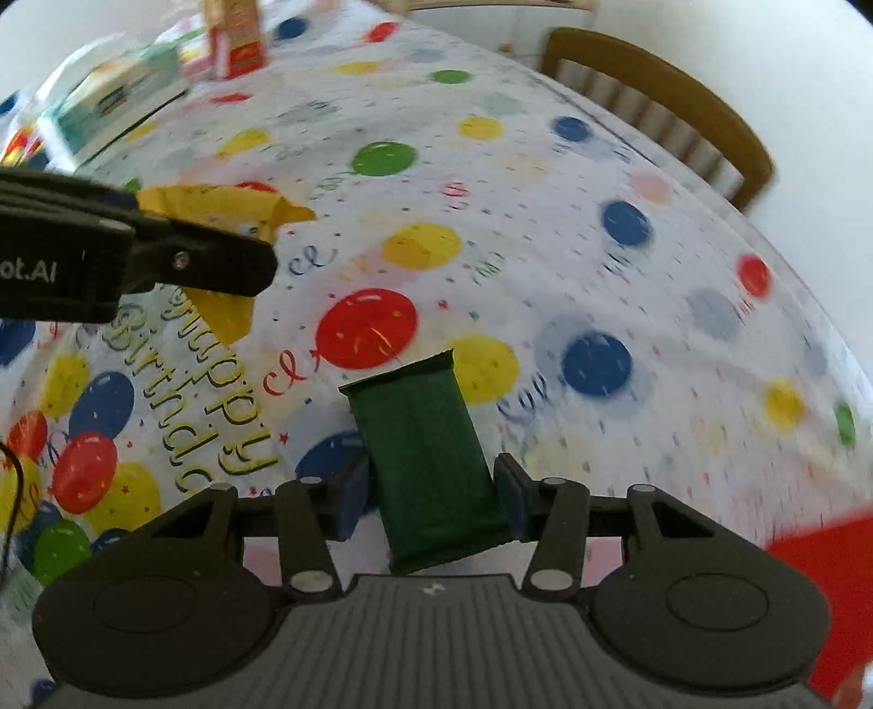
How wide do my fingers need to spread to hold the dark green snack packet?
about 3.7 cm
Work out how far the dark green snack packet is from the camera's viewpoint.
about 12.4 cm
